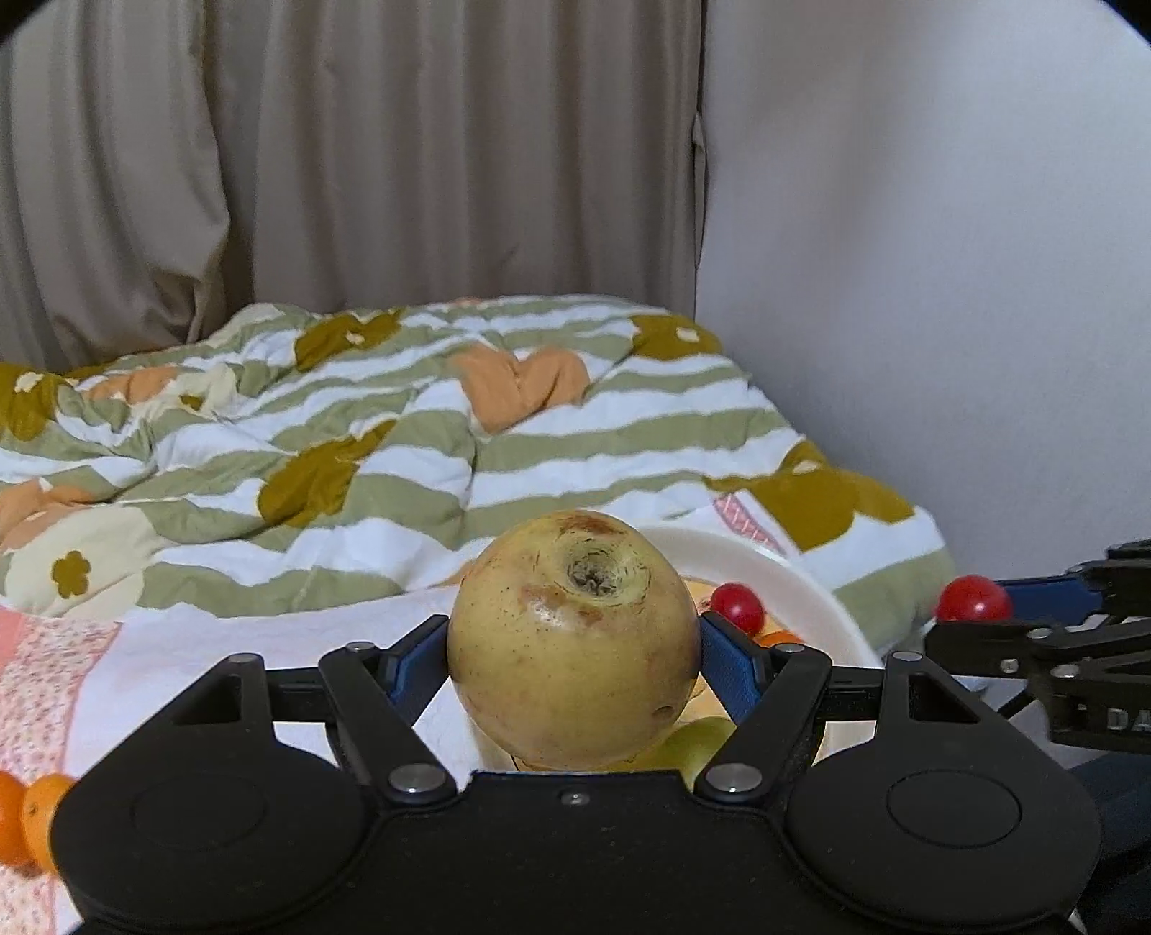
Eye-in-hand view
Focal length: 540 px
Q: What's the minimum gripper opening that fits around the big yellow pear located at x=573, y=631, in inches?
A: 2.5in
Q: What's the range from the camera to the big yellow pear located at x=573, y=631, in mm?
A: 114mm
